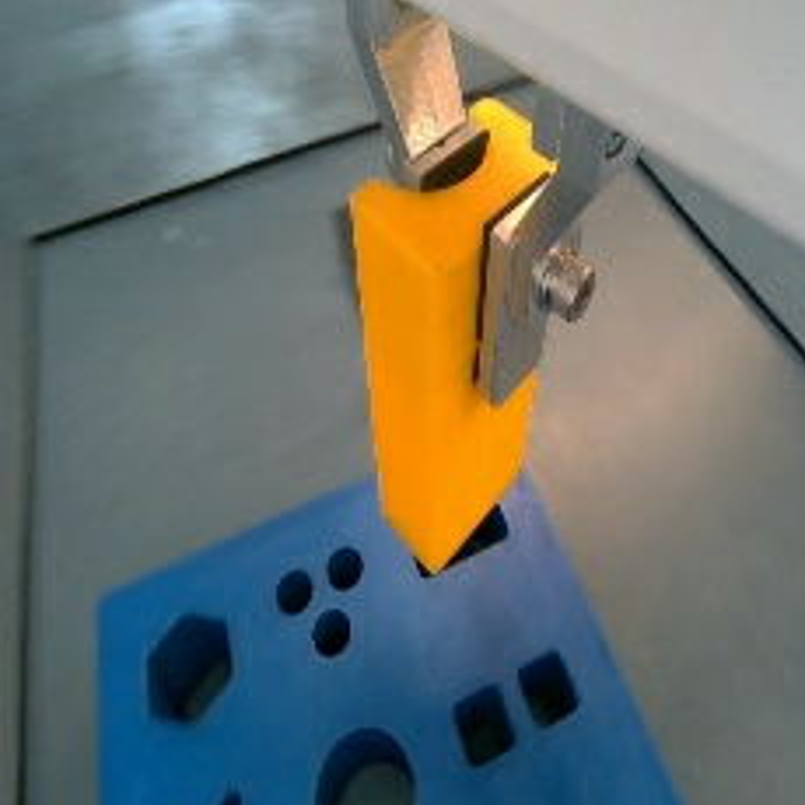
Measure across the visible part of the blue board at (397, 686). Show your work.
True size ≈ 24.3 cm
Edge pixels: (99, 686), (621, 686)
Size in the image = 621 - 99 = 522 px
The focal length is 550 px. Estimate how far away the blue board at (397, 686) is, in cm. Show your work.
Distance = focal length * true size / size in the image = 550 * 24.3 / 522 = 25.6 cm
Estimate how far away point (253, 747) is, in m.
0.242
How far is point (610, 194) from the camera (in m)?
0.498
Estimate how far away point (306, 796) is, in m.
0.232
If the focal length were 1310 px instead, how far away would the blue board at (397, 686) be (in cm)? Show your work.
Distance = focal length * true size / size in the image = 1310 * 24.3 / 522 = 61.0 cm
